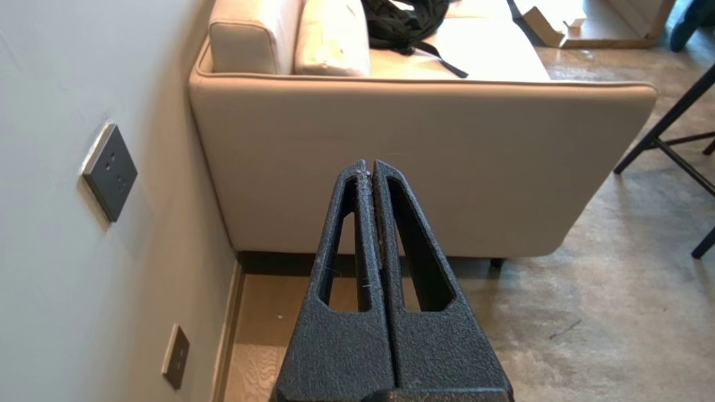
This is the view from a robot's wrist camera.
<question>the spot at (237, 393) further from lens than the spot at (674, 286)
True or false?</question>
<answer>false</answer>
<question>Which of the two, the spot at (506, 275) or the spot at (222, 204), is further from the camera?</question>
<answer>the spot at (506, 275)</answer>
<question>Let me check the distance from the spot at (506, 275) to the spot at (674, 286). Give it in centimetres.</question>
<answer>~48.6 cm</answer>
<question>What's the distance to the spot at (52, 128) from the camera position? Give it in centimetres.</question>
<answer>~39.7 cm</answer>
<question>Please verify whether the lens is less than 71 cm from the spot at (7, 210). True or false?</question>
<answer>true</answer>
<question>Where along the depth axis is the spot at (667, 23), counting from the camera? Give it in centimetres.</question>
<answer>~229.7 cm</answer>
<question>Give me the direct distance from the spot at (7, 210) to the spot at (667, 23). Give it in centimetres.</question>
<answer>~282.8 cm</answer>
